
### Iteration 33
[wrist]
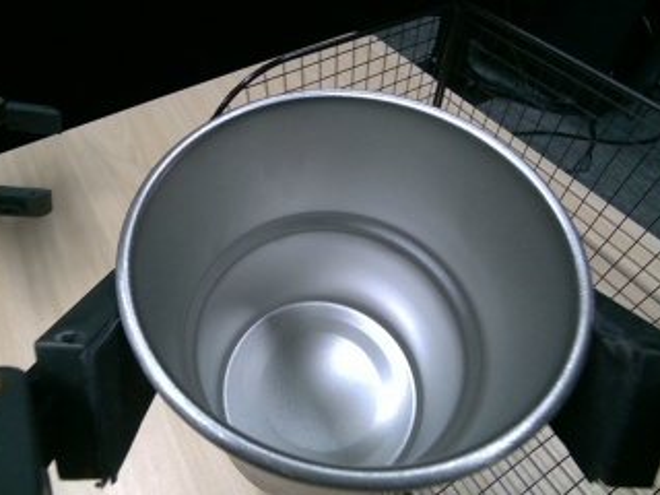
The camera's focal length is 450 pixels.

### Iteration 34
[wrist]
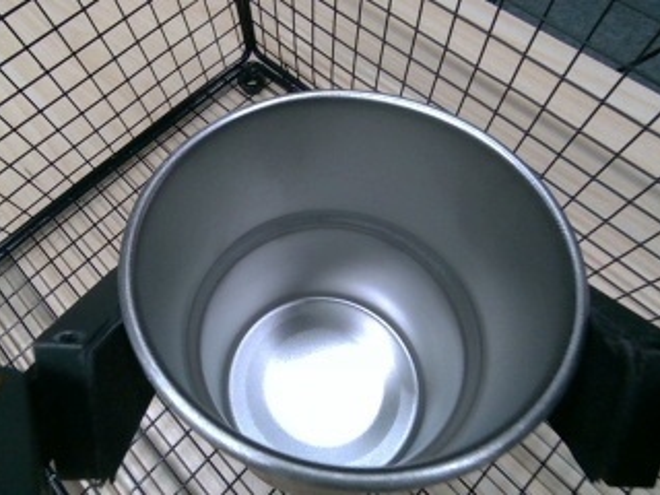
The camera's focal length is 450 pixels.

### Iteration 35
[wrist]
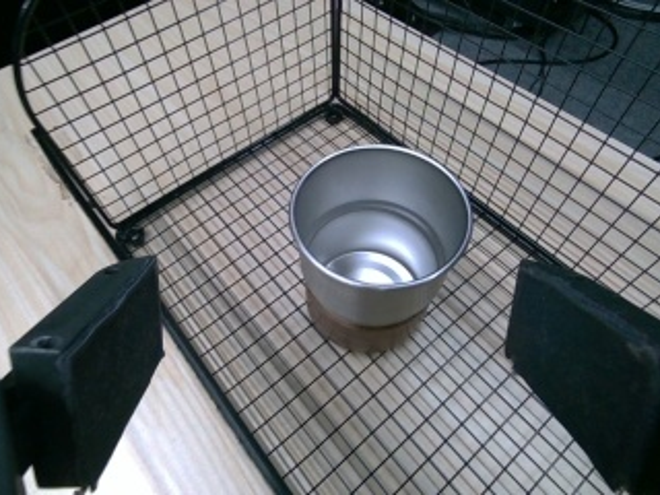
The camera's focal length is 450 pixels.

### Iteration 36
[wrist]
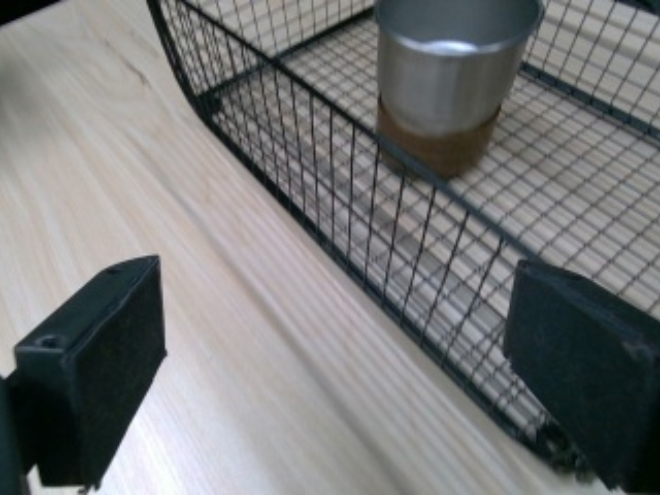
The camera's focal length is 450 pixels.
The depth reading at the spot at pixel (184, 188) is 287 millimeters.
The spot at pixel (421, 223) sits 258 millimeters from the camera.
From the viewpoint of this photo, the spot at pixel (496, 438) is 198 millimeters away.
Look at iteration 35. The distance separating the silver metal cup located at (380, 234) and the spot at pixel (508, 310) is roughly 87 millimeters.
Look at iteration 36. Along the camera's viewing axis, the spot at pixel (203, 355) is 222 millimeters out.
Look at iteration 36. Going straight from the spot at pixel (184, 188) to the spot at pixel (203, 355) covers 118 millimeters.
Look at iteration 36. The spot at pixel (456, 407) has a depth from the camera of 206 millimeters.
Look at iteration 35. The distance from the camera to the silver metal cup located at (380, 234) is 260 millimeters.
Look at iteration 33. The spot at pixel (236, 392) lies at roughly 113 millimeters from the camera.
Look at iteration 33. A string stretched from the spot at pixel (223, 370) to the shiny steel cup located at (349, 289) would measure 40 millimeters.
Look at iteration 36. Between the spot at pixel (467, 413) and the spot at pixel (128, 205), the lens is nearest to the spot at pixel (467, 413).
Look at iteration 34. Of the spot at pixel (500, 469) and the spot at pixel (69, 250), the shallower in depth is the spot at pixel (500, 469).
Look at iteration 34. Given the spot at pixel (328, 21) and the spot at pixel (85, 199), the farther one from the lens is the spot at pixel (328, 21).
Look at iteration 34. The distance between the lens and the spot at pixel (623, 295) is 193 millimeters.
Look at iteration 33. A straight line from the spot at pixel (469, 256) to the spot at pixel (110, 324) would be 71 millimeters long.
